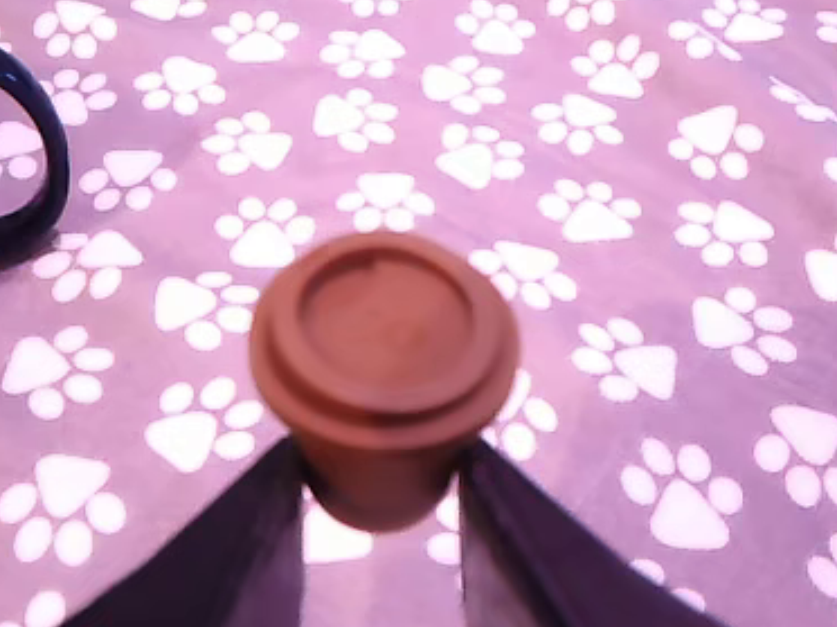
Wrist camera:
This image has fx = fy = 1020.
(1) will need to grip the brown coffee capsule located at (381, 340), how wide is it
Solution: 2.6 cm
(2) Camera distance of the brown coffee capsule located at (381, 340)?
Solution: 10.8 cm
